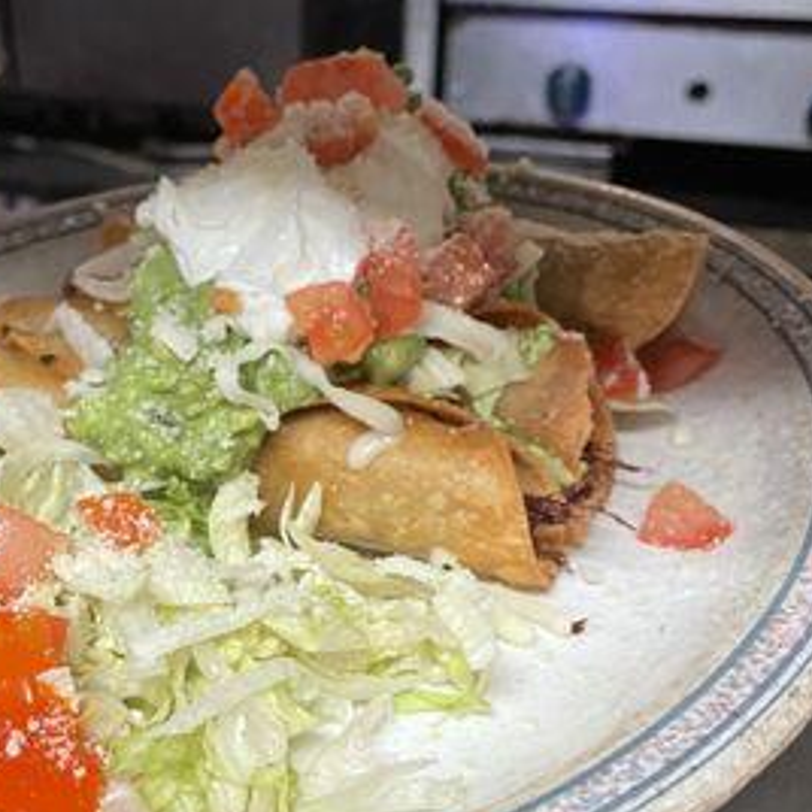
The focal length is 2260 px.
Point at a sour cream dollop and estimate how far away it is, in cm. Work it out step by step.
Pixel: (298, 216)
Opposite edges: (174, 252), (449, 171)
Span in pixels = sqrt((449 - 174)^2 + (252 - 171)^2) = 287 px
Physical span ≈ 6.3 cm
Distance from the camera = focal length * physical span / span in pixels = 2260 * 6.3 / 287 = 49.6 cm
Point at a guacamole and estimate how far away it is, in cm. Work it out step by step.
Pixel: (177, 401)
Opposite edges: (159, 246), (195, 525)
Span in pixels = sqrt((195 - 159)^2 + (525 - 246)^2) = 281 px
Physical span ≈ 6.0 cm
Distance from the camera = focal length * physical span / span in pixels = 2260 * 6.0 / 281 = 48.3 cm
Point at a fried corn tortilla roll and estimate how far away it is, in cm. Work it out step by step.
Pixel: (410, 492)
Opposite edges: (265, 446), (555, 565)
Span in pixels = sqrt((555 - 265)^2 + (565 - 446)^2) = 313 px
Physical span ≈ 6.7 cm
Distance from the camera = focal length * physical span / span in pixels = 2260 * 6.7 / 313 = 48.4 cm
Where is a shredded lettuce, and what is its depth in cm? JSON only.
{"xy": [156, 668], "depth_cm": 44.1}
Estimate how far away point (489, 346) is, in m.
0.491
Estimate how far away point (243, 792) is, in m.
0.421
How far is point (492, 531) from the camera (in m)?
0.470
